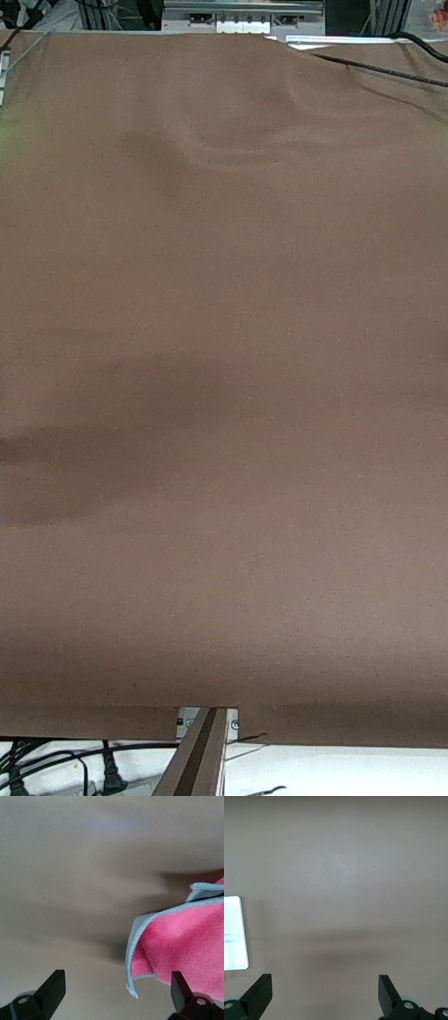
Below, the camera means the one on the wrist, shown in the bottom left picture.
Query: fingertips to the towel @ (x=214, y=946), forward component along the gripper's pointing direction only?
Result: About 0.5 cm, forward only.
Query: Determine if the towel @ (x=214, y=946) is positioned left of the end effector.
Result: No
